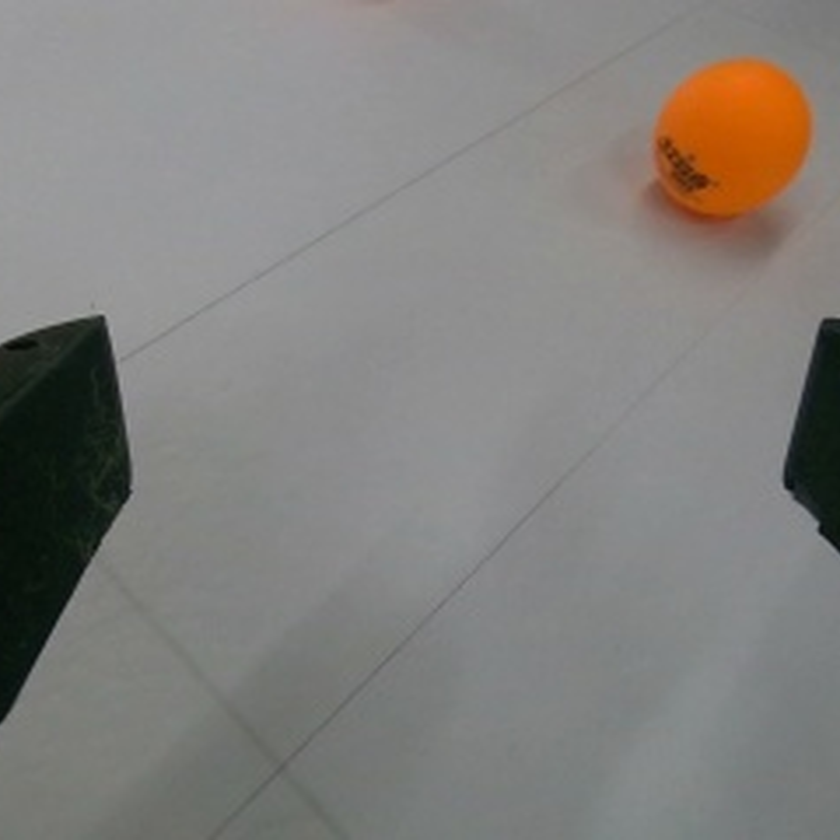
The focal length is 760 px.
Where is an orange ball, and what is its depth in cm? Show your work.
Pixel: (733, 138)
Opposite edges: (656, 138), (810, 138)
Size in pixels = 810 - 656 = 154 px
Actual size ≈ 3.8 cm
Depth = focal length · actual size / size in pixels = 760 · 3.8 / 154 = 18.8 cm
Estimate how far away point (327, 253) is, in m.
0.20
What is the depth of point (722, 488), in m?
0.16
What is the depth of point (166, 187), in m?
0.21
